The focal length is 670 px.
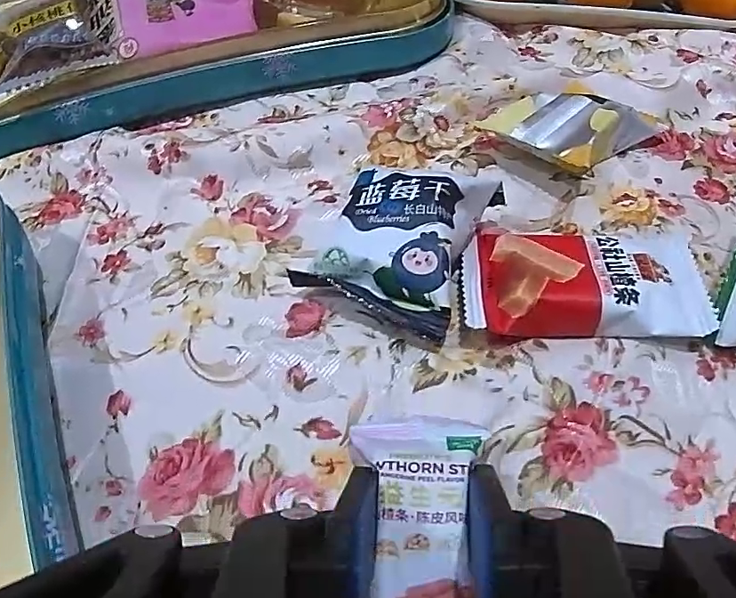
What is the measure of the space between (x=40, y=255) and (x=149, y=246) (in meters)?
0.049

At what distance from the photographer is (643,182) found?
24.4 centimetres

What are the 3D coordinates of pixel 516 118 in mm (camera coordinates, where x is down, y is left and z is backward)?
(-72, -58, -253)

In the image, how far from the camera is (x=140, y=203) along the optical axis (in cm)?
25.6

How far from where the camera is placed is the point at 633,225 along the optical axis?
227 mm

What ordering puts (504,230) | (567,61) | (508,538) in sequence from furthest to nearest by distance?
(567,61) > (504,230) > (508,538)

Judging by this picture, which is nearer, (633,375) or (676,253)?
(633,375)

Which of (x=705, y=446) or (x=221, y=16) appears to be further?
(x=221, y=16)

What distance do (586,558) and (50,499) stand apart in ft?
0.415

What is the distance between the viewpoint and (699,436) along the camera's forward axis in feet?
0.551

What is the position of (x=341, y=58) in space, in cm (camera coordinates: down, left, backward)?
(-11.1, 1.3, -29.2)

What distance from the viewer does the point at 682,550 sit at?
0.277 ft

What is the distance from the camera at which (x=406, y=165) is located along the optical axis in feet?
0.851

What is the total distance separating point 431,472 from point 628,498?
5.7 centimetres

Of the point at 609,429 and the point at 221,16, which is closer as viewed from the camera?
the point at 609,429

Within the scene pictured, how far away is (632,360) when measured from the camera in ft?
0.611

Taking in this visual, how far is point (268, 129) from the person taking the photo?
0.857 feet

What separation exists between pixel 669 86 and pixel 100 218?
256mm

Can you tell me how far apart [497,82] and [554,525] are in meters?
0.230

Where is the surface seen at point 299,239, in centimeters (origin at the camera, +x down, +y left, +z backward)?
(-2.1, 2.4, -23.3)

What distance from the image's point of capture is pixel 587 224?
0.754 ft

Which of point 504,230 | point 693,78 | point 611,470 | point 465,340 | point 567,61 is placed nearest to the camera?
point 611,470

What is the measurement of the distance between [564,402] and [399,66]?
0.192 m
